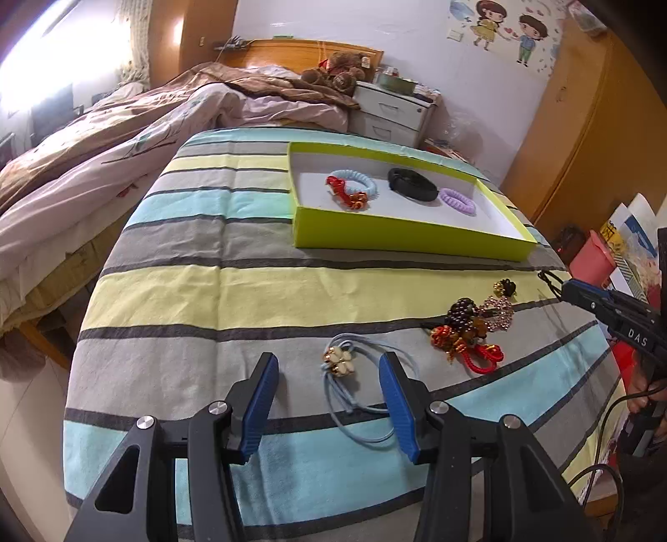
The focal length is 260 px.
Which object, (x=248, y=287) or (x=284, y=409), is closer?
(x=284, y=409)

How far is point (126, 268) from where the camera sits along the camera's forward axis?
0.137 m

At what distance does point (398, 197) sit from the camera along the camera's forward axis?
267 mm

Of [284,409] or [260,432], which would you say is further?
[284,409]

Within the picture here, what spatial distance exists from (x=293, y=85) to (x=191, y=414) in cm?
150.1

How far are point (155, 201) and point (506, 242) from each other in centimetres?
34.9

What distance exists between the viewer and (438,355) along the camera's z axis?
14.9cm

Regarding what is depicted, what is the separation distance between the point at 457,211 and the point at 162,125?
25.79 inches

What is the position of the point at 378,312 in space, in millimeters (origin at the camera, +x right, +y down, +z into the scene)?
(31, 14, 163)

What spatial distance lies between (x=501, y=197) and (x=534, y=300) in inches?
11.41

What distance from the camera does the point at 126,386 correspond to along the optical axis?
93mm

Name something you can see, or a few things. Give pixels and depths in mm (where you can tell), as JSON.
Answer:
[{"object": "wooden wardrobe", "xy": [592, 125]}, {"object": "rumpled quilt", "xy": [125, 137]}, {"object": "flower charm", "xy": [339, 362], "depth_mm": 123}]

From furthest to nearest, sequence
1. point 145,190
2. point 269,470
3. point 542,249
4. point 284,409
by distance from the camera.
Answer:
point 145,190 > point 542,249 > point 284,409 > point 269,470

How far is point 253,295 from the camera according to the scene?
5.90 inches

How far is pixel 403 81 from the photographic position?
93.1cm

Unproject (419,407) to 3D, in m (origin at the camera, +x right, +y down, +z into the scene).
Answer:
(0.030, 0.039, 0.077)

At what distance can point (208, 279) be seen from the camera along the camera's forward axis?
14.8 cm

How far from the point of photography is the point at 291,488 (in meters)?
0.087
